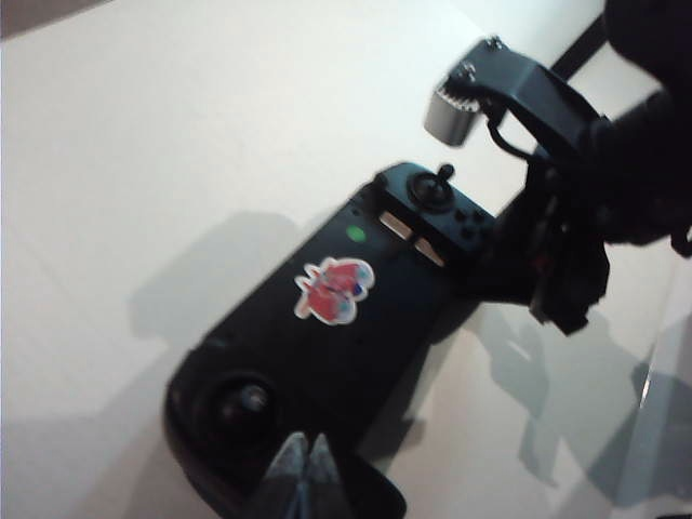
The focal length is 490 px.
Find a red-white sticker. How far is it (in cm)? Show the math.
Pixel: (335, 285)
Edge pixels: (302, 291), (367, 291)
Span in pixels = 367 - 302 = 65 px
True span: about 3.4 cm
Depth = focal length * true span / span in pixels = 490 * 3.4 / 65 = 25.6 cm
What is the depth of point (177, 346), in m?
0.237
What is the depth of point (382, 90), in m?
0.385
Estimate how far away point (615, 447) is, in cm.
31.4
